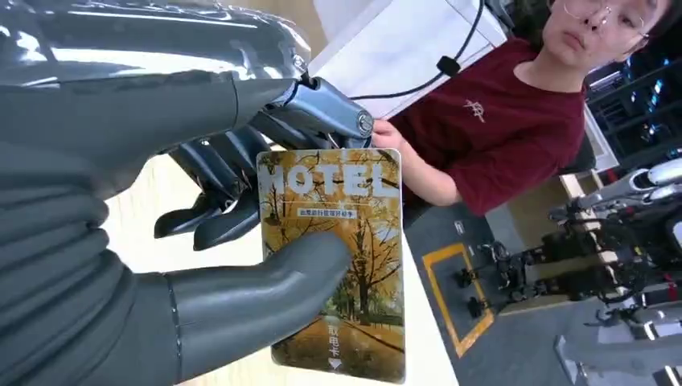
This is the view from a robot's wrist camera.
In this picture, how far from the camera is point (483, 169)? Answer: 26.0 inches.
What is the distance between the camera and point (412, 365)? Answer: 17.4 inches.
Are the camera and point (561, 100) separated by more than 11 inches? Yes or no? Answer: Yes.
Point (542, 116) — depth? Answer: 25.2 inches.
